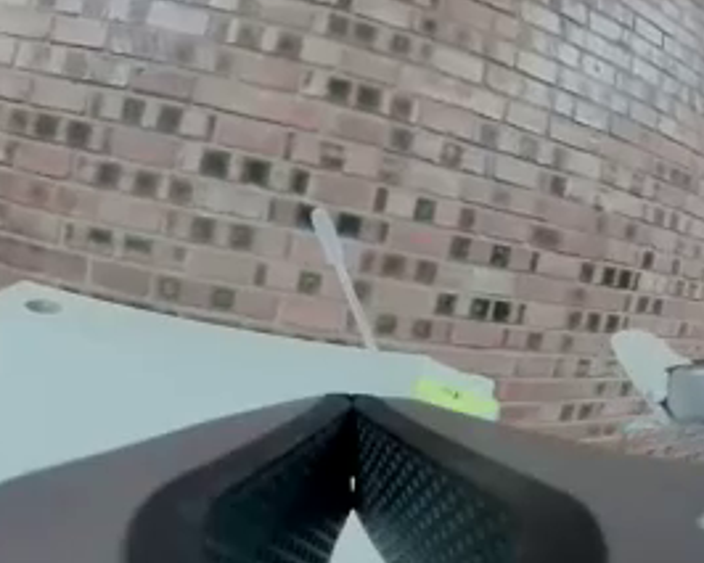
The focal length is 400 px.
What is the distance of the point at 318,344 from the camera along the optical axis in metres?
0.744

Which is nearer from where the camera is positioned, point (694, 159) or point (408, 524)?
point (408, 524)

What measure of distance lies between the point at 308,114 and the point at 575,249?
0.675 metres

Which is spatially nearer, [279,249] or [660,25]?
[279,249]

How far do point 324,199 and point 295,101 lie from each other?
7.35 inches

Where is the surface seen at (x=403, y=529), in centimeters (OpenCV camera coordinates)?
(1.2, 6.0, 9.2)

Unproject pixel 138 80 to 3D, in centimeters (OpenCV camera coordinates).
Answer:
(-37.8, -34.0, 58.6)

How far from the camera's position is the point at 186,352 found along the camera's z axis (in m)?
0.579

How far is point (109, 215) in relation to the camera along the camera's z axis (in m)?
0.635

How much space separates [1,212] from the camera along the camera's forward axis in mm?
586

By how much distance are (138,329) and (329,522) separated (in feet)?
1.965

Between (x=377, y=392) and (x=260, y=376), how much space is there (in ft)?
0.576

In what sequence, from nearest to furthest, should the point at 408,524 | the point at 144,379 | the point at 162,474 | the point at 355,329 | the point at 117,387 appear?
1. the point at 162,474
2. the point at 408,524
3. the point at 117,387
4. the point at 144,379
5. the point at 355,329

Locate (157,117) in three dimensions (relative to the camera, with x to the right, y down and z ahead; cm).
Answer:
(-34.3, -27.6, 61.0)

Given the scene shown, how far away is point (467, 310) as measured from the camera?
2.727 ft

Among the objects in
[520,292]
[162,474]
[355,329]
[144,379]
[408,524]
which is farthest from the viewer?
[520,292]

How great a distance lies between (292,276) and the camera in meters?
0.733

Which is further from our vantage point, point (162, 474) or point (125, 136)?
point (125, 136)

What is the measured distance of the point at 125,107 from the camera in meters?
0.593

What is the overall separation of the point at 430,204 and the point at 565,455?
0.717 metres

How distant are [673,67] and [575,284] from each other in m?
0.692

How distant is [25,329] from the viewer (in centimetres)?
47.5

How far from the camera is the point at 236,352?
0.627 meters
